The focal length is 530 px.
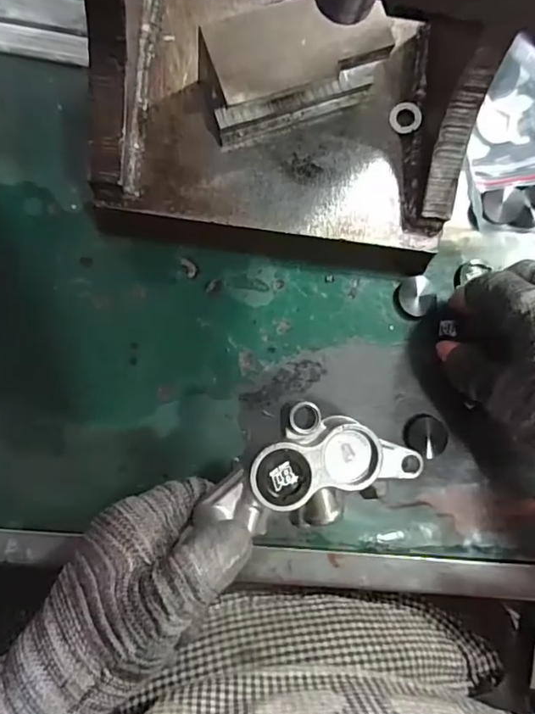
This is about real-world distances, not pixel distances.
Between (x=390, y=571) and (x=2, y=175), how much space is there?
0.318 m

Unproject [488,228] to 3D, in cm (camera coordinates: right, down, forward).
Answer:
(13.6, -7.9, 32.6)

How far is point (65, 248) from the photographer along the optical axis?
0.298 meters

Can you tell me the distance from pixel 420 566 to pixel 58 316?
255 mm

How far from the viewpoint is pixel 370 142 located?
0.985ft

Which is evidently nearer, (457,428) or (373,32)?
(373,32)

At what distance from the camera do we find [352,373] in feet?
1.039

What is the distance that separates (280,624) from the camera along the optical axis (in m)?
0.300

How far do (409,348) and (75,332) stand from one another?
0.639ft

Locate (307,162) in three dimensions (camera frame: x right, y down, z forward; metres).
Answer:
(0.022, -0.109, 0.294)

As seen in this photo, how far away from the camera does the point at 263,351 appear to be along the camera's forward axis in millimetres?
310

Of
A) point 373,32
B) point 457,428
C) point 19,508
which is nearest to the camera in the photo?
point 373,32

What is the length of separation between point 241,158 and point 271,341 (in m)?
0.104

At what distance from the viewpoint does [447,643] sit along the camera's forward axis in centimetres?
31.7

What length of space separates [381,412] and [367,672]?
0.138 metres

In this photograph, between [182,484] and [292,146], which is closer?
[182,484]

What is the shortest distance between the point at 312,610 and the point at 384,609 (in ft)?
0.153

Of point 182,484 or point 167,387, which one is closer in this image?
point 182,484

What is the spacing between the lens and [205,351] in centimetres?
30.7

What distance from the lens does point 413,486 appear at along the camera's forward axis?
31.8cm

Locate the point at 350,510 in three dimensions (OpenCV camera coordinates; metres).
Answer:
(0.049, 0.090, 0.310)

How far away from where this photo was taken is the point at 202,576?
199 mm

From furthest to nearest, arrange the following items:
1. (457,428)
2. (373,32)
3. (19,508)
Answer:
1. (457,428)
2. (19,508)
3. (373,32)
